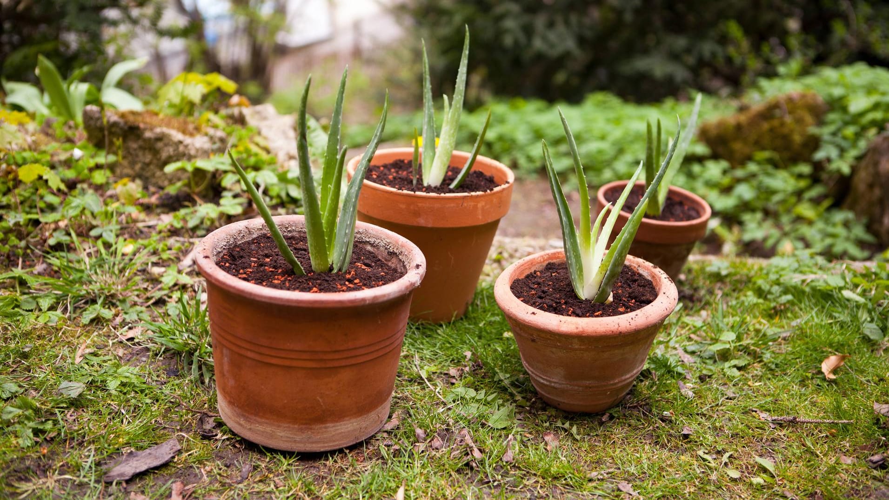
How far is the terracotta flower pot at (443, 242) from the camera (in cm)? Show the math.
Edge pixels: (410, 148), (410, 317)
True size ~ 19.2 cm
Apparent size = 317 - 148 = 169 px
Focal length ~ 1090 px
Depth = focal length * true size / apparent size = 1090 * 19.2 / 169 = 123.8 cm
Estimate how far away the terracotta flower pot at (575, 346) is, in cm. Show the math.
Edge pixels: (495, 300), (678, 300)
True size ~ 18.2 cm
Apparent size = 678 - 495 = 183 px
Depth = focal length * true size / apparent size = 1090 * 18.2 / 183 = 108.4 cm
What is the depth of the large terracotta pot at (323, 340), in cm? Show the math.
Edge pixels: (260, 217), (260, 444)
True size ~ 21.3 cm
Apparent size = 444 - 217 = 227 px
Depth = focal length * true size / apparent size = 1090 * 21.3 / 227 = 102.3 cm
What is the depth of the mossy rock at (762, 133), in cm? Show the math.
Edge pixels: (698, 136), (821, 119)
True size ~ 22.8 cm
Apparent size = sqrt((821 - 698)**2 + (136 - 119)**2) = 124 px
Depth = focal length * true size / apparent size = 1090 * 22.8 / 124 = 200.4 cm
